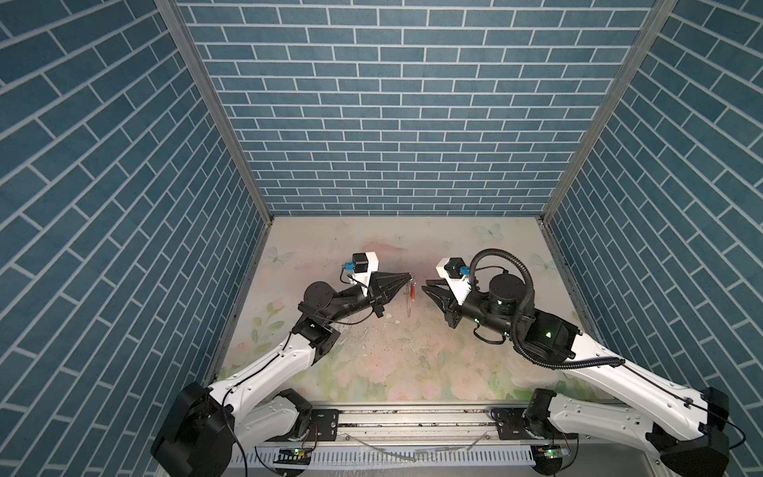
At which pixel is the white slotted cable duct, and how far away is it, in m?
(478, 455), 0.715 m
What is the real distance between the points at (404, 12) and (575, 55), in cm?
48.2
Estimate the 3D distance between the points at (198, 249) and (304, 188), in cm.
44.9
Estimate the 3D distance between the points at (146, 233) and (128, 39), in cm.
40.7
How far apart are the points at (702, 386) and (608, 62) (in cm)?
84.2
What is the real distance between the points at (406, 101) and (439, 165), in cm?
26.7
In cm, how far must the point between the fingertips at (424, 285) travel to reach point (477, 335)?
15.2
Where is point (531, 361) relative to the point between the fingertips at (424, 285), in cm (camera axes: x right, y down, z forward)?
15.9, 10.0, -17.6
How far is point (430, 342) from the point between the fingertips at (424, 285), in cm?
32.1
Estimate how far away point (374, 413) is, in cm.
78.6
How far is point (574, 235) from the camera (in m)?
1.09
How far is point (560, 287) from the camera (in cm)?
103.7
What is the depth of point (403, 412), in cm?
78.7
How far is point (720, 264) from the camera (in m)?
0.60
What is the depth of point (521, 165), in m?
1.08
